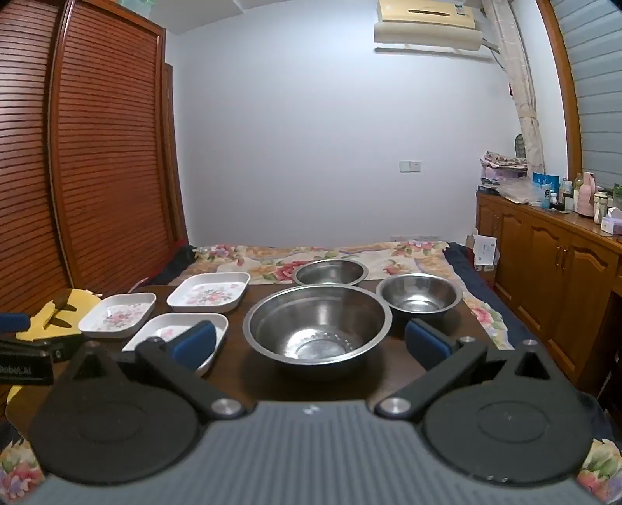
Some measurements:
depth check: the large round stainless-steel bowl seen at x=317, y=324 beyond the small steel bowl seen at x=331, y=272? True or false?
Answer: False.
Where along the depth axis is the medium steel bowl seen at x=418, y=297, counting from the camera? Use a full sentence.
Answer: The photo places the medium steel bowl seen at x=418, y=297 at a depth of 0.46 metres.
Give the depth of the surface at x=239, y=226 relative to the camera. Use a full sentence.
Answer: From the lens, the surface at x=239, y=226 is about 2.44 metres away.
